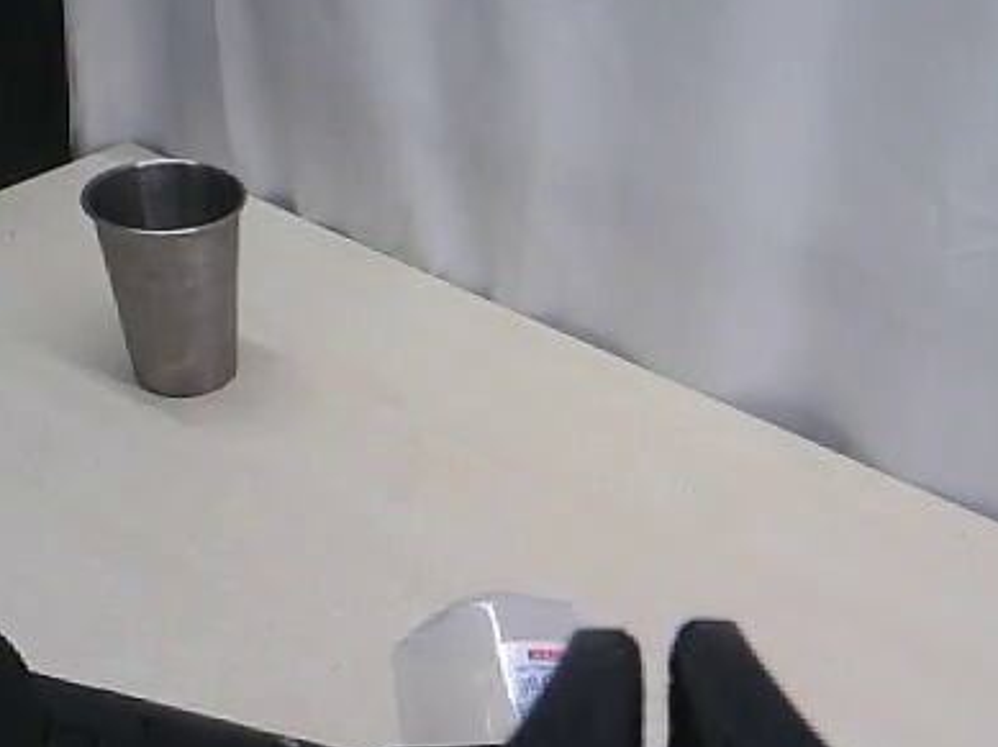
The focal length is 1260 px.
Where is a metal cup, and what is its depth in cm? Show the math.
Pixel: (165, 214)
Edges: (164, 160), (164, 394)
Span in the image = 394 - 160 = 234 px
Real span: about 14.3 cm
Distance = focal length * real span / span in the image = 1260 * 14.3 / 234 = 77.0 cm
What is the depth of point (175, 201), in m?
0.783
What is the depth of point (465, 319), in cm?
89.3
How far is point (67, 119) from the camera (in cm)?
109.0
